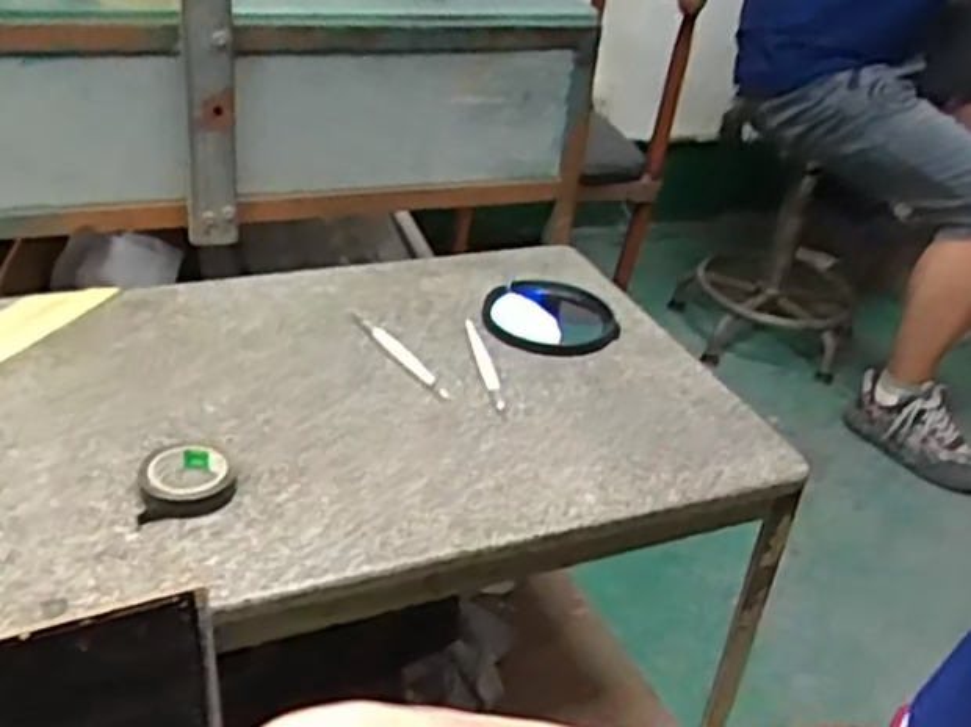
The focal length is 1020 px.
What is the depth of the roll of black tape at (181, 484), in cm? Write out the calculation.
Edge pixels: (137, 484), (236, 484)
True size across the view ≈ 6.8 cm
Size in pixels = 236 − 137 = 99 px
Distance = focal length × true size / size in pixels = 1020 × 6.8 / 99 = 70.1 cm
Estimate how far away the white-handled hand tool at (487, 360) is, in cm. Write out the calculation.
Edge pixels: (466, 319), (503, 411)
True size across the view ≈ 8.4 cm
Size in pixels = √((503 − 466)² + (411 − 319)²) = 99 px
Distance = focal length × true size / size in pixels = 1020 × 8.4 / 99 = 86.5 cm
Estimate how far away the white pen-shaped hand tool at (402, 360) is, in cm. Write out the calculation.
Edge pixels: (354, 313), (449, 399)
True size across the view ≈ 11.0 cm
Size in pixels = √((449 − 354)² + (399 − 313)²) = 128 px
Distance = focal length × true size / size in pixels = 1020 × 11.0 / 128 = 87.7 cm
